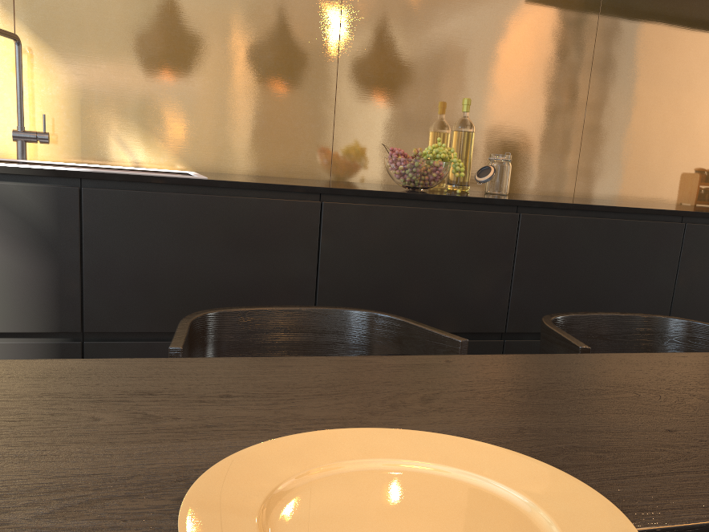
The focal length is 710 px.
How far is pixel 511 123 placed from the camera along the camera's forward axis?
9.54 feet

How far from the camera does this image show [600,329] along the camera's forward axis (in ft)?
5.23

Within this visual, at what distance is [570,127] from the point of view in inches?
118

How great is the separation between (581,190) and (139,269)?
6.39 ft

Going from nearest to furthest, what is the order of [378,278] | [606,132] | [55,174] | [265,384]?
[265,384] < [55,174] < [378,278] < [606,132]

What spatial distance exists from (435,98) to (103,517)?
2.47 meters

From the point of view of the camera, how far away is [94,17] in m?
2.42

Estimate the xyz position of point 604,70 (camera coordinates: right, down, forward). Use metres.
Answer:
(1.03, -0.80, 2.99)

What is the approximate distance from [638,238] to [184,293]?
1.46 metres

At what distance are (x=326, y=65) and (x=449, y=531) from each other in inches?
91.3

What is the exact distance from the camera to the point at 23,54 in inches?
93.5

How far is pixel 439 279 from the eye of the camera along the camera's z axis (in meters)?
2.15

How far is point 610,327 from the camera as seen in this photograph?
5.26ft

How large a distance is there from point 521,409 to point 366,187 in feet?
4.81

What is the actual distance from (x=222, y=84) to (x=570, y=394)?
1967 millimetres

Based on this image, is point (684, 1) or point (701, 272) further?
point (684, 1)

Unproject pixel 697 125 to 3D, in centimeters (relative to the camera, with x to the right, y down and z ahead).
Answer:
(151, -61, 317)

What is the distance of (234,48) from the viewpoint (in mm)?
2559

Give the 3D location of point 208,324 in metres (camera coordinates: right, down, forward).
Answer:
(-0.27, 0.11, 1.32)

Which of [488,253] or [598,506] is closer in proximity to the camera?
[598,506]

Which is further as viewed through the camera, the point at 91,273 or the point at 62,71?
the point at 62,71

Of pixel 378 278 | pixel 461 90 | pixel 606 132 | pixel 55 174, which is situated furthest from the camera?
pixel 606 132

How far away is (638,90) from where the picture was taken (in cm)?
305
